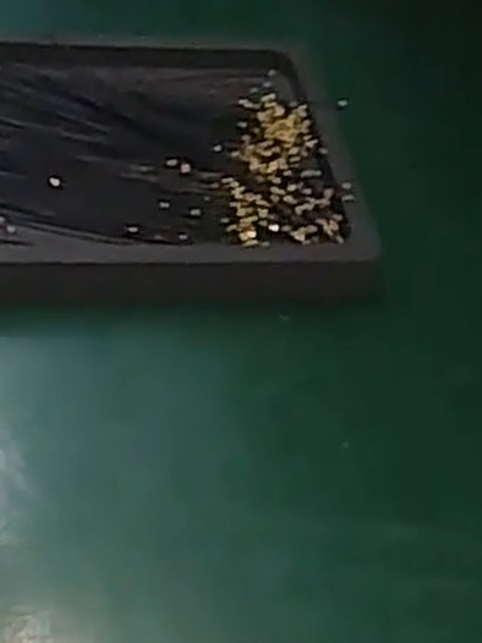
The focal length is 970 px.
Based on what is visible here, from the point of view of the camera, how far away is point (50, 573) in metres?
0.294

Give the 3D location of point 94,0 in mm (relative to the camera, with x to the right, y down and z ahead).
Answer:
(-82, -178, 545)

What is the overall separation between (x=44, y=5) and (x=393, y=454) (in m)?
0.335

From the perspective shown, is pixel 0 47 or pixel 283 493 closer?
pixel 283 493

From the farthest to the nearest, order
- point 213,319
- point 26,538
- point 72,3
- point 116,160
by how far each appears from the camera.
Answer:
point 72,3 > point 116,160 > point 213,319 > point 26,538

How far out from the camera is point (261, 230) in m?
0.391

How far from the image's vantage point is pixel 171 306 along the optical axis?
370 mm

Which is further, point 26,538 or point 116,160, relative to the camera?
point 116,160

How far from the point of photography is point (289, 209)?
1.314 feet

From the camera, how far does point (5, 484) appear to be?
0.313 meters

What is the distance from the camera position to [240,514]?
0.318 meters

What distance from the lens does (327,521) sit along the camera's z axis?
32.2cm

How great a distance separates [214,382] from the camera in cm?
34.9

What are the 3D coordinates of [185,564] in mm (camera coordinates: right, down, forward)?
(-18, 77, 302)

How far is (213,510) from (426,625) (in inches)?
2.95

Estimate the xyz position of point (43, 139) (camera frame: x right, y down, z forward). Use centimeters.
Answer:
(-8.4, -7.7, 41.1)

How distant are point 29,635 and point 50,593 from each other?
15 millimetres

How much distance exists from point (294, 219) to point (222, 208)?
0.097 ft

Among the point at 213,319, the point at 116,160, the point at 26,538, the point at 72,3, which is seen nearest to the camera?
the point at 26,538

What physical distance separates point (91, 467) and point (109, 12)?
1.043ft

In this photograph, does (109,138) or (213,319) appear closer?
(213,319)

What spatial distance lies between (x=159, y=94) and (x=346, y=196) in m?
0.100

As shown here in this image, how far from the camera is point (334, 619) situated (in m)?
0.300
